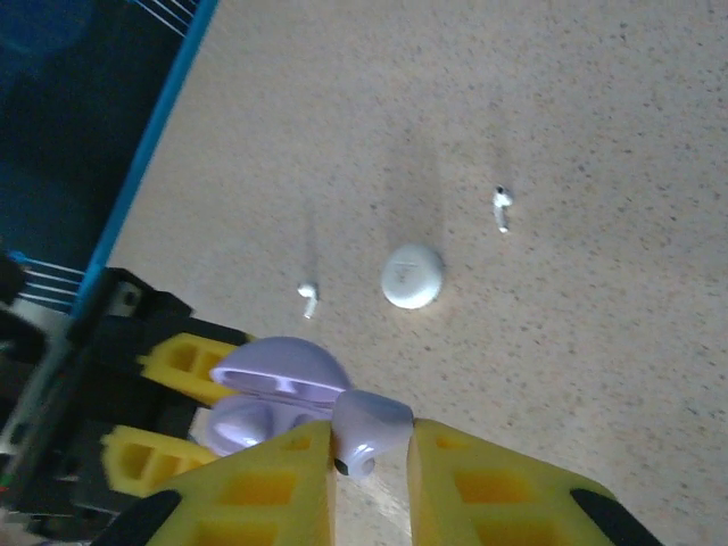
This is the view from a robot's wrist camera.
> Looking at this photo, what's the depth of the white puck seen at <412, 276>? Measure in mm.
326mm
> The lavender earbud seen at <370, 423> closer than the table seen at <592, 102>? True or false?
True
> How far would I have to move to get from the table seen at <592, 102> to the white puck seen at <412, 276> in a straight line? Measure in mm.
171mm
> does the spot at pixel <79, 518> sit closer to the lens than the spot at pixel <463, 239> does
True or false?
True
